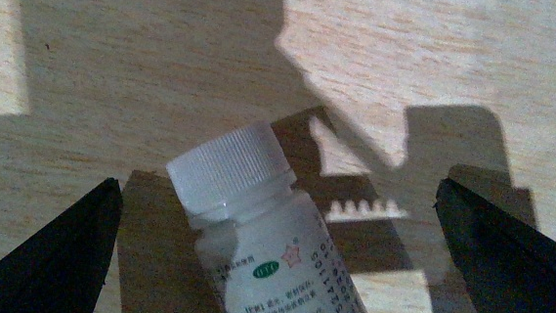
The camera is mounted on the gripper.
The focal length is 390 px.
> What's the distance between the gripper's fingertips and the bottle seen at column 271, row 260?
About 3 cm
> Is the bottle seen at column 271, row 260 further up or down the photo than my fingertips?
Down
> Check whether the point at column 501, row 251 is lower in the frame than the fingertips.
Yes
